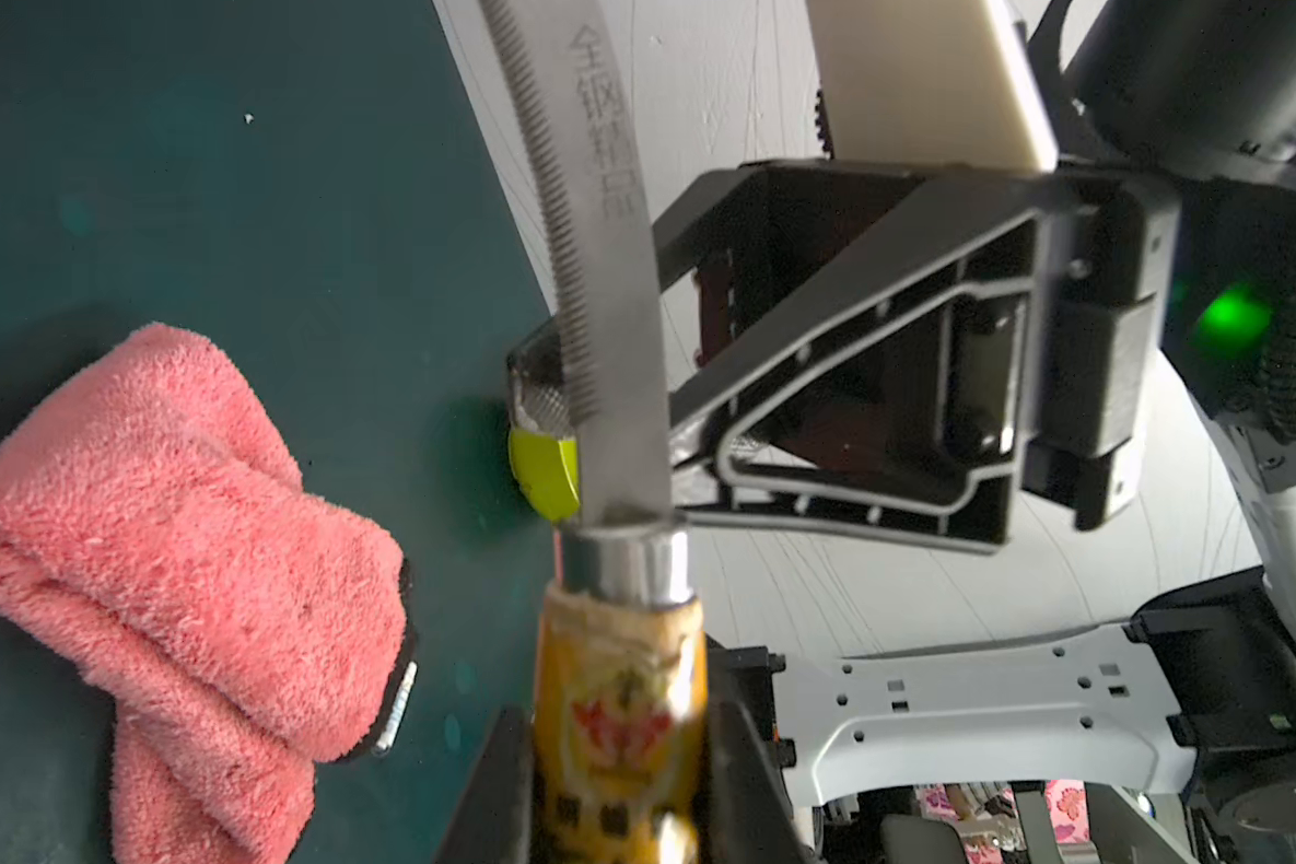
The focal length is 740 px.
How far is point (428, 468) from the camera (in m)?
0.415
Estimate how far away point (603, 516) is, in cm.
7.1
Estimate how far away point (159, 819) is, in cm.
21.7
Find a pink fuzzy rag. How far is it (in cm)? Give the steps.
Position in the image: (137, 530)
Edge pixels: (11, 435), (312, 764)
Apparent span = √((312 − 11)² + (764 − 435)²) = 446 px
True span ≈ 12.3 cm
Distance = focal length × true span ÷ apparent span = 740 × 12.3 ÷ 446 = 20.4 cm
